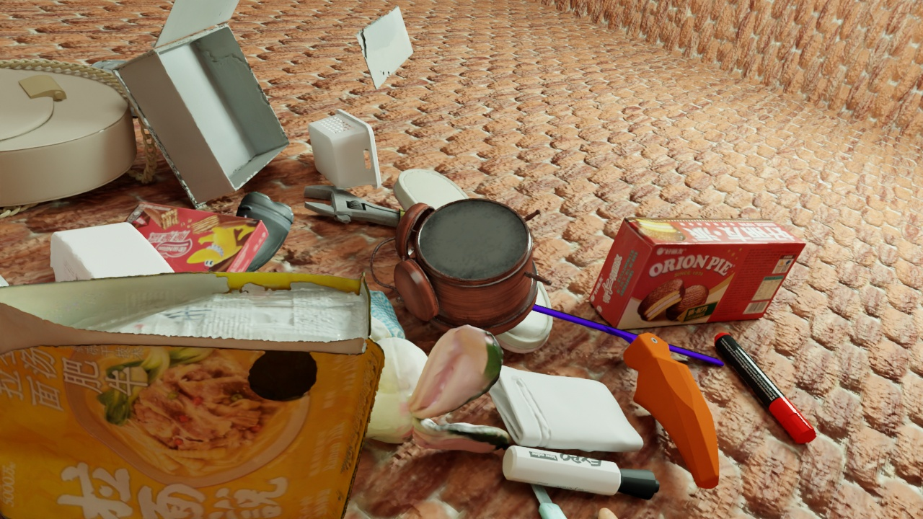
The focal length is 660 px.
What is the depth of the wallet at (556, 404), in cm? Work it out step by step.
Edge pixels: (494, 405), (632, 426)
Actual size across the line of sight ≈ 11.6 cm
Apparent size = √((632 - 494)² + (426 - 405)²) = 140 px
Distance = focal length · actual size / apparent size = 660 · 11.6 / 140 = 54.7 cm
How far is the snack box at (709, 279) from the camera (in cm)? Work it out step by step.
Edge pixels: (599, 273), (789, 272)
Actual size across the line of sight ≈ 21.8 cm
Apparent size = √((789 - 599)² + (273 - 272)²) = 190 px
Distance = focal length · actual size / apparent size = 660 · 21.8 / 190 = 75.7 cm
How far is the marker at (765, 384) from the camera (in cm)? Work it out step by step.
Edge pixels: (715, 336), (810, 441)
Actual size across the line of sight ≈ 14.5 cm
Apparent size = √((810 - 715)² + (441 - 336)²) = 142 px
Distance = focal length · actual size / apparent size = 660 · 14.5 / 142 = 67.4 cm
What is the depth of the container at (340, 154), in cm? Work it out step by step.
Edge pixels: (342, 110), (342, 189)
Actual size across the line of sight ≈ 10.0 cm
Apparent size = 189 - 110 = 79 px
Distance = focal length · actual size / apparent size = 660 · 10.0 / 79 = 83.5 cm
